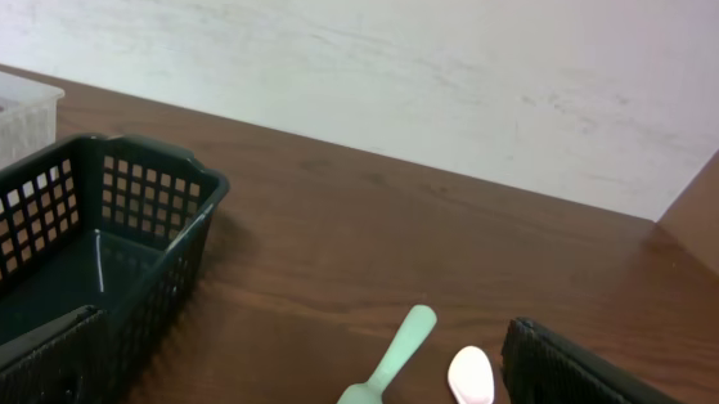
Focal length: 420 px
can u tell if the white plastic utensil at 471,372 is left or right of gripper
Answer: That's right.
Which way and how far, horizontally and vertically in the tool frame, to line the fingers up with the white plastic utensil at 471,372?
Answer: You'd move 12.4 cm right and 17.9 cm down.
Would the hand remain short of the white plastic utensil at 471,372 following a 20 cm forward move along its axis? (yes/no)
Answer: no
